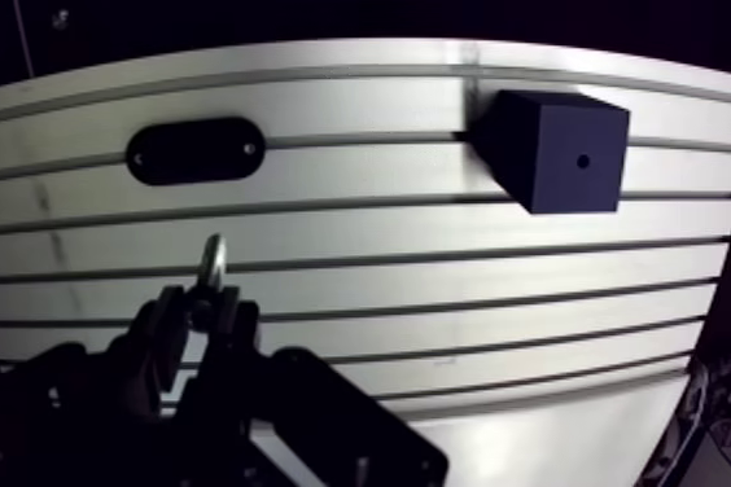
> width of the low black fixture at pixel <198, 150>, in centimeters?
My estimate is 4.4 cm.
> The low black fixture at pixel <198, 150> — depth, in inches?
It's 13.6 in away.
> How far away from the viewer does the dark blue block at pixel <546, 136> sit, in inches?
10.9 in, roughly.
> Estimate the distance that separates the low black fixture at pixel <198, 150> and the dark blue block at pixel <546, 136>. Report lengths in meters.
That's roughly 0.237 m.
